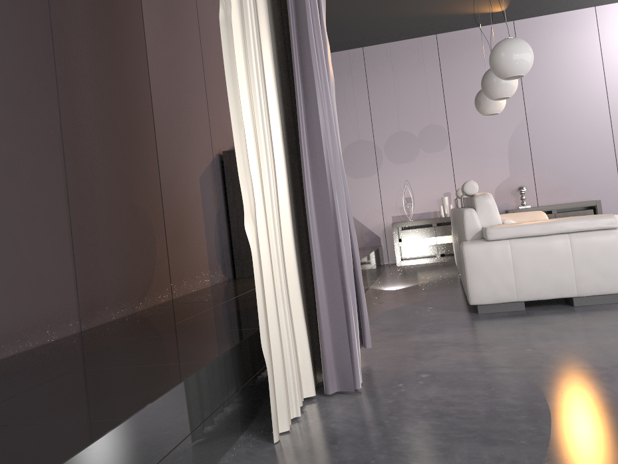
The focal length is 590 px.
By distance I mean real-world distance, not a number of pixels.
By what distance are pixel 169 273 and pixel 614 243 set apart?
2764 millimetres

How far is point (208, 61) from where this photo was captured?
495 centimetres

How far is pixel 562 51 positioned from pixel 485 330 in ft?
18.3

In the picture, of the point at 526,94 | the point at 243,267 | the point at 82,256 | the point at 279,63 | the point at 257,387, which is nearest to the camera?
the point at 257,387

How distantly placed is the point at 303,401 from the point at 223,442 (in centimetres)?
52

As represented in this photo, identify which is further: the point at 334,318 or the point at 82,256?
the point at 82,256

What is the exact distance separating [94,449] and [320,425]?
98 centimetres

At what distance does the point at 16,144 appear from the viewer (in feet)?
8.42

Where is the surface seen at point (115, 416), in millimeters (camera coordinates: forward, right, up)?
(1414, -453, -430)

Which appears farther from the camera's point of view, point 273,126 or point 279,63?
point 279,63

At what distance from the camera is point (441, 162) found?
782 cm

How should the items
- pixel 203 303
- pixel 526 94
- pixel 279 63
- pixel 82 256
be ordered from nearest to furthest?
pixel 279 63 < pixel 82 256 < pixel 203 303 < pixel 526 94

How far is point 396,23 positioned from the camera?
23.4 ft

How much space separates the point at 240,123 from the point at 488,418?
126cm

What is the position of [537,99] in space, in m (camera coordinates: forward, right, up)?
(7.53, 2.96, 1.72)

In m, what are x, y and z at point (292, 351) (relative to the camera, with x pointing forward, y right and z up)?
(2.15, -0.06, -0.43)

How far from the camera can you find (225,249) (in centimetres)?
489

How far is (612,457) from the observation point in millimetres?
1571

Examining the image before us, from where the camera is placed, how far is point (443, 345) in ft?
9.88

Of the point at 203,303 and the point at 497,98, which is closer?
the point at 203,303

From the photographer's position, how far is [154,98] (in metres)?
3.90

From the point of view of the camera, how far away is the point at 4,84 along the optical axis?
8.27ft

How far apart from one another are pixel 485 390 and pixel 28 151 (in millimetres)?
2178
